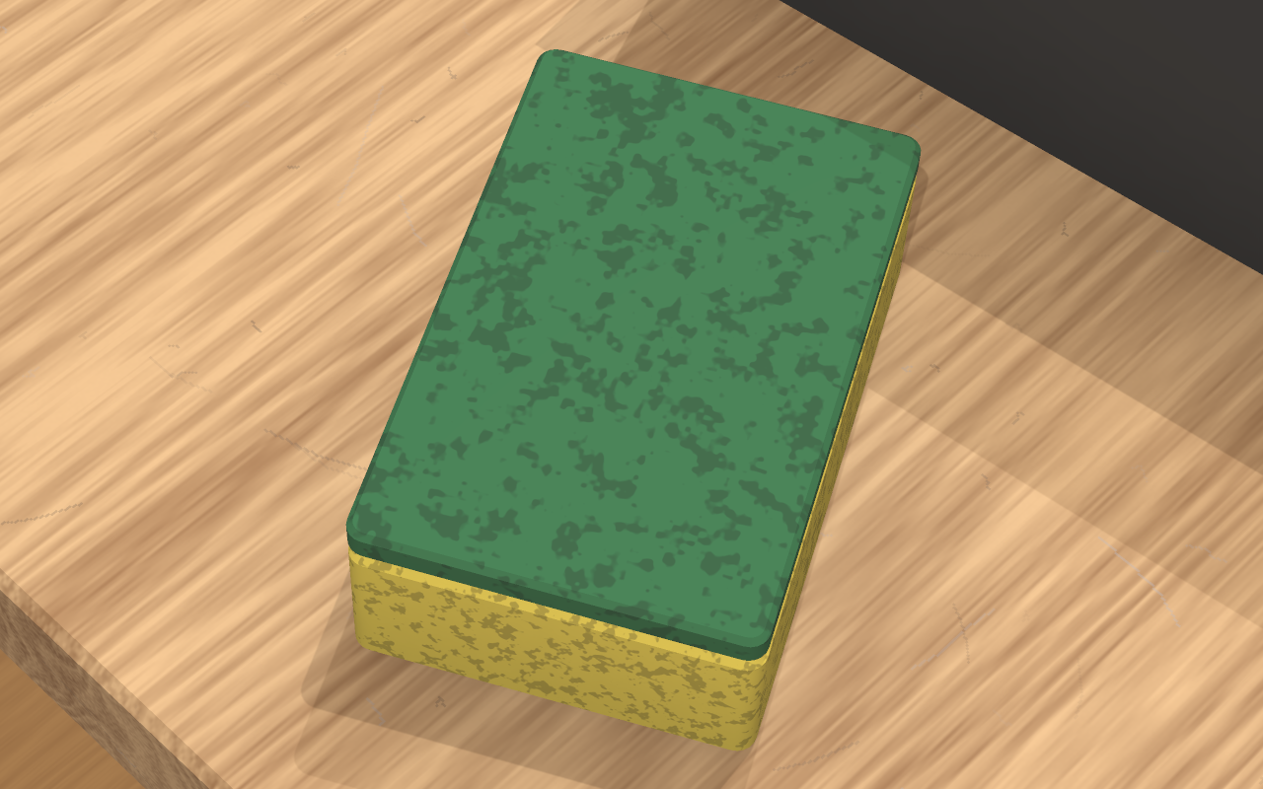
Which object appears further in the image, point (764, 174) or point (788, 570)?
point (764, 174)

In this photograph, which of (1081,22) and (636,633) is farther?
(1081,22)

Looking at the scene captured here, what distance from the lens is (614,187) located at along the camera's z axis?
487 millimetres

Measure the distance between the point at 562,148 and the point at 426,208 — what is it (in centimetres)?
4.5

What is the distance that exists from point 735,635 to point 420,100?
143 mm

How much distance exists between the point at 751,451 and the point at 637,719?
46mm

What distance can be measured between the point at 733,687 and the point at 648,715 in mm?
20

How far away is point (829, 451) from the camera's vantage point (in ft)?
1.52

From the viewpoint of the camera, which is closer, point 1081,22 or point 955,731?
point 955,731

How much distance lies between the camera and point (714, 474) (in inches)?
17.97

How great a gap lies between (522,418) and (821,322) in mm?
50

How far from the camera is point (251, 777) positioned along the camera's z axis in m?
0.47

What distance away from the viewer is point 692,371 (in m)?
0.47

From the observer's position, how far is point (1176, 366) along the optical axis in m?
0.51

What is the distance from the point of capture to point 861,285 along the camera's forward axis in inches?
18.79

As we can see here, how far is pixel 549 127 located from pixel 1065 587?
11.1 cm

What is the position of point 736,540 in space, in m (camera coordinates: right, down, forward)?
(0.016, 0.022, 0.450)

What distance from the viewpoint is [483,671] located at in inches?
18.51

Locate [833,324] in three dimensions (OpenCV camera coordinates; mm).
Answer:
(31, -11, 473)

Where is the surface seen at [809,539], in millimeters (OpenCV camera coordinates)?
(28, 22, 471)

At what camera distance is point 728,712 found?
1.503ft
